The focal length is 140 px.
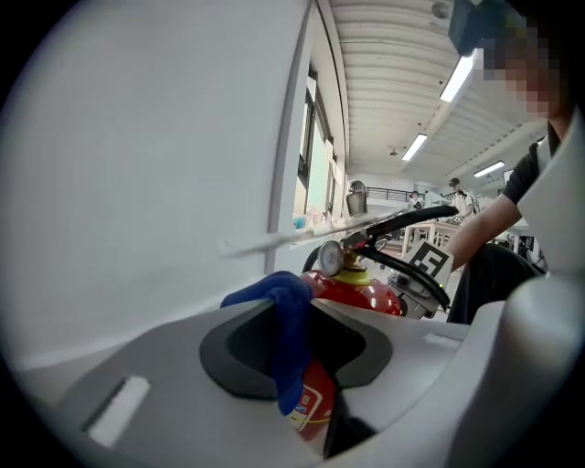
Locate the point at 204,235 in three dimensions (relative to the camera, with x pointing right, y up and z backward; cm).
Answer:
(-11.6, -0.4, -16.7)

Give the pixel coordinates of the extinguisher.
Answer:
[357,291]

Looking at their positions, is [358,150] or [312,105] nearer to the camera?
[312,105]

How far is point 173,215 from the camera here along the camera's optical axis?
12.4 centimetres

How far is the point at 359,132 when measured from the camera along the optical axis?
9.254ft

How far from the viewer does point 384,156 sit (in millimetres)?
3535

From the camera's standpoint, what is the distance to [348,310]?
0.08m

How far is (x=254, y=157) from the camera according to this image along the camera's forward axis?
238 millimetres

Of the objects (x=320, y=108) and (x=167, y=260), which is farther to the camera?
(x=320, y=108)

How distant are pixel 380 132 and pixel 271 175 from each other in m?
3.96

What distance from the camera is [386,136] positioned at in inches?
104.79

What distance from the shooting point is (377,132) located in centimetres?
263.6

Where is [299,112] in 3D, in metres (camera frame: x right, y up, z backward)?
(0.024, 0.361, -0.339)

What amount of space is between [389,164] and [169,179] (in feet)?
17.87

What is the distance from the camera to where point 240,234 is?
23.5 cm

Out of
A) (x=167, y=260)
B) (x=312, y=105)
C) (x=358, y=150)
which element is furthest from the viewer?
(x=358, y=150)

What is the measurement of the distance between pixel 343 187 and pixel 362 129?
163.2cm

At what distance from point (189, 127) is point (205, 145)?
31mm
